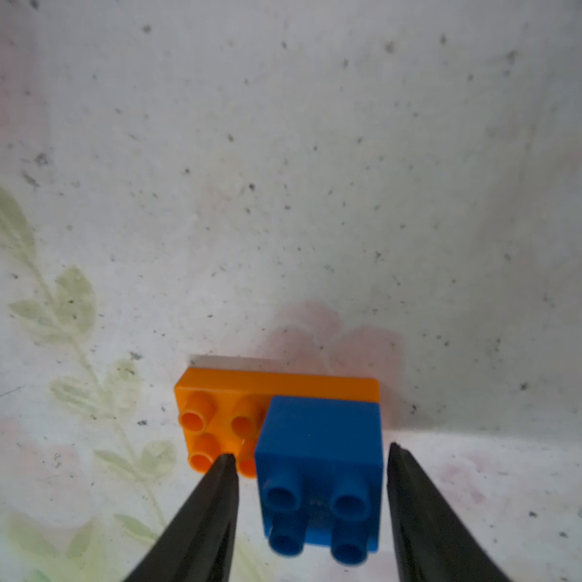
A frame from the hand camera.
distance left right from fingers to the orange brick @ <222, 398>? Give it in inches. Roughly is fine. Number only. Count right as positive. -1
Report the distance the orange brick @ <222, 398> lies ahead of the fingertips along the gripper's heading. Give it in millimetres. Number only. 13
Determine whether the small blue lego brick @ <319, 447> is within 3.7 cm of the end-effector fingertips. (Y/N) Y
